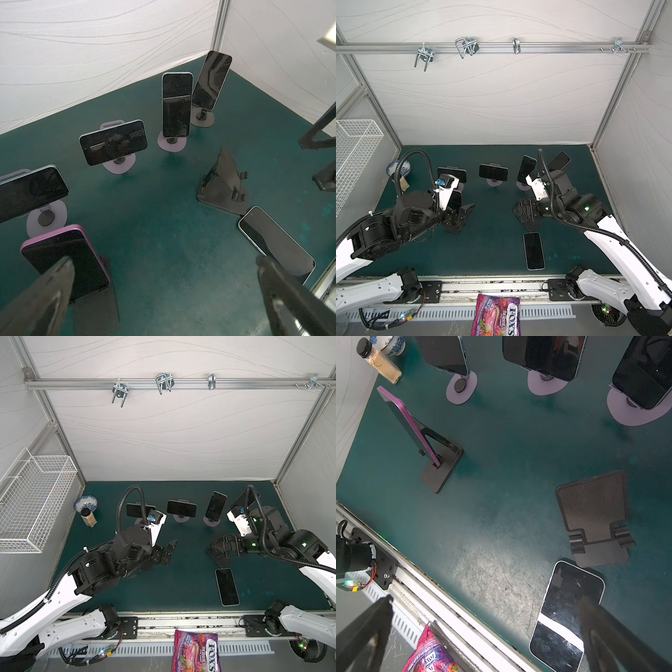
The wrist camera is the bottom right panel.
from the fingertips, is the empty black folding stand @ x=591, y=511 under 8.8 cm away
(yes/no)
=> no
